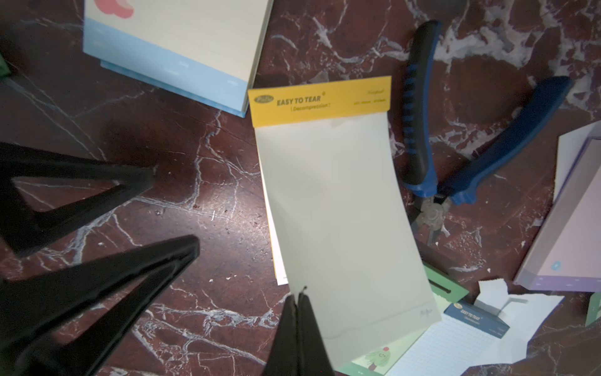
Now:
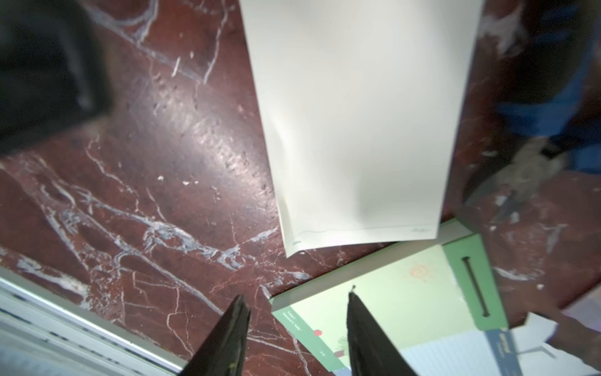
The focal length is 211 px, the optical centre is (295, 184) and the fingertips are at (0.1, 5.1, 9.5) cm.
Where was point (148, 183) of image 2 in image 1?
[202, 286]
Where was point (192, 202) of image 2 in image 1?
[234, 289]
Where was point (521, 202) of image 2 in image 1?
[438, 228]
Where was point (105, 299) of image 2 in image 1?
out of view
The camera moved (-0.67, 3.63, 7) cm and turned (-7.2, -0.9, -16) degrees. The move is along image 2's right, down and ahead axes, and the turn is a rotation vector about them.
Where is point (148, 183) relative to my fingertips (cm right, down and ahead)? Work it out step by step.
Same point in image 1: (202, 286)
Lens distortion: small, but non-square pixels can throw off triangulation
Depth by eye ≈ 13.1 cm
Right of the camera = (x − centre x) × depth / focal length = (148 − 295) × 13.1 / 211 = -9.1 cm
Down from the camera = (y − centre y) × depth / focal length = (183 − 184) × 13.1 / 211 = -0.1 cm
Offset = (right, down, depth) − fingertips = (-9.1, -0.1, 13.1) − (0.1, 5.1, 9.5) = (-9.2, -5.2, 3.6) cm
Between the fingers? no
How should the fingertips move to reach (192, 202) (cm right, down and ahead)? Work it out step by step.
Same point in image 1: (234, 289)
Lens distortion: small, but non-square pixels can throw off triangulation
Depth by eye ≈ 13.6 cm
Right of the camera = (x − centre x) × depth / focal length = (192 − 295) × 13.6 / 211 = -6.6 cm
Down from the camera = (y − centre y) × depth / focal length = (202 − 184) × 13.6 / 211 = 1.2 cm
Offset = (right, down, depth) − fingertips = (-6.6, 1.2, 13.6) − (0.1, 5.1, 9.5) = (-6.7, -3.9, 4.1) cm
Between the fingers? no
